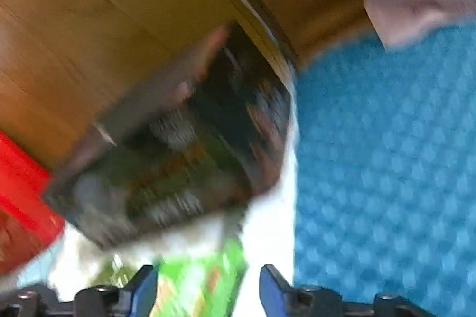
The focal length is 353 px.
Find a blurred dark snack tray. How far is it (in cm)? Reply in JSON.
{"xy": [177, 160], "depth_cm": 21.4}
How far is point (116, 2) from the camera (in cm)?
29.0
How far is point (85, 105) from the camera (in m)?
0.389
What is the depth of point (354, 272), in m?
0.140
